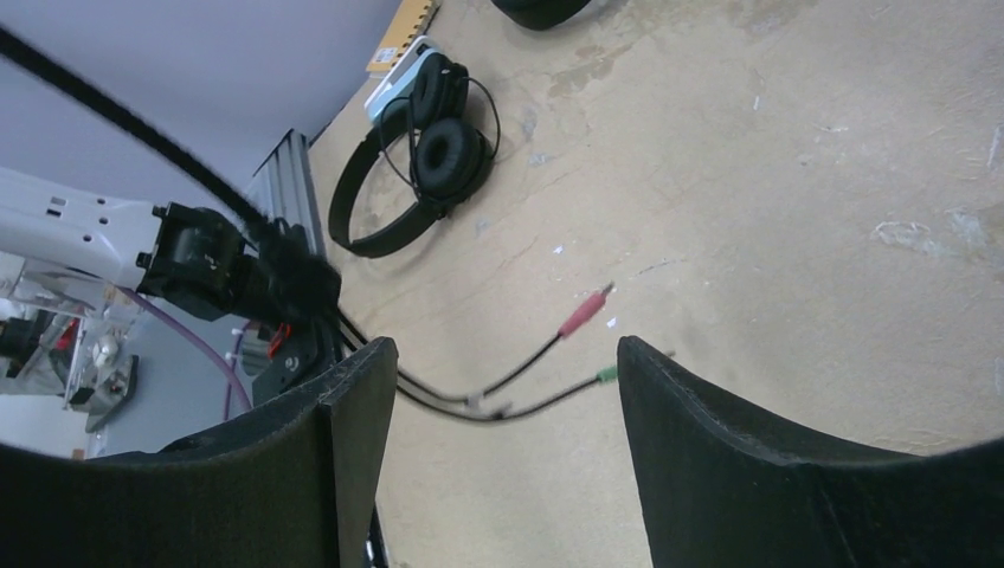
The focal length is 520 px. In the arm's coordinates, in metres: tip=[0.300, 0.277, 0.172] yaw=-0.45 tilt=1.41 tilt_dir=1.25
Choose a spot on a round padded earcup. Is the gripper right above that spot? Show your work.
Round padded earcup: at (448, 153)
Going straight down, the gripper lands at: (697, 434)
Gap right in the picture ≈ -0.149 m
Gap up in the picture ≈ 0.235 m
Picture right, in the arm's axes = (cos(yaw), sin(yaw)) = (cos(-0.45), sin(-0.45)) = (0.900, -0.435)
Picture up, in the arm's axes = (-sin(yaw), cos(yaw)) = (0.435, 0.900)
Move = gap right × picture right + gap up × picture up = -0.149 × (0.900, -0.435) + 0.235 × (0.435, 0.900) = (-0.032, 0.276) m
Target = tip + move = (0.300, 0.277) + (-0.032, 0.276) = (0.268, 0.553) m
Length of the move = √((-0.032)² + 0.276²) = 0.278 m
Lined up (within 0.02 m)? 0.278 ≥ 0.02, so no
